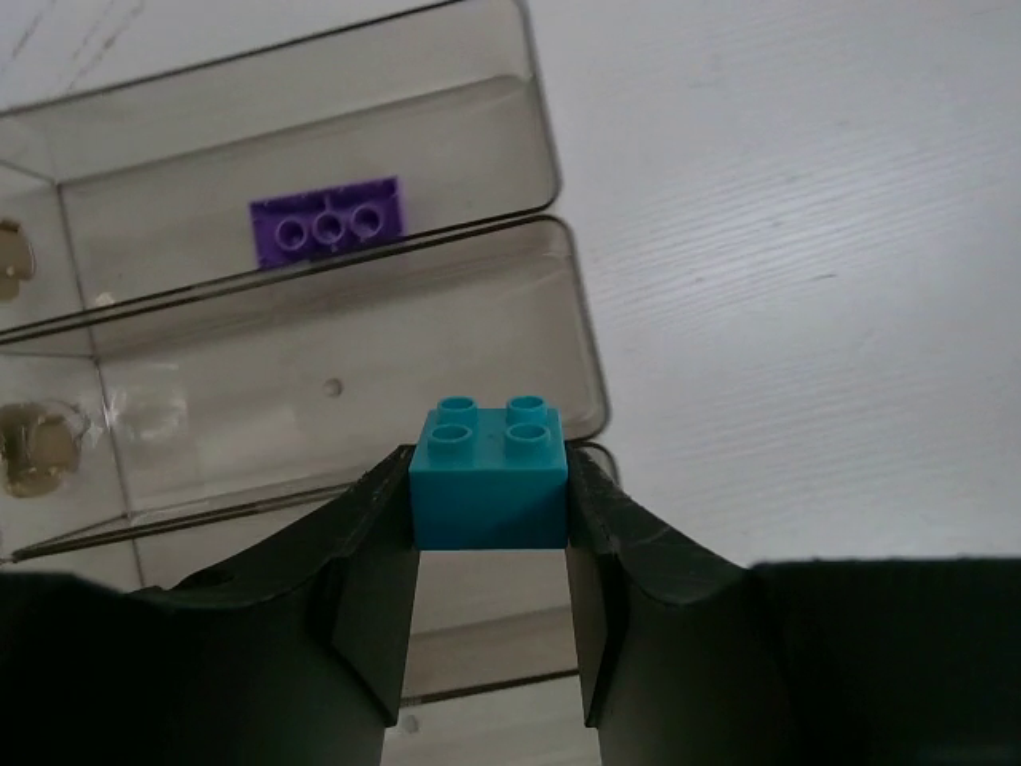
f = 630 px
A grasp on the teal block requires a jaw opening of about 3.1 centimetres.
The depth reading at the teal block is 12.3 centimetres.
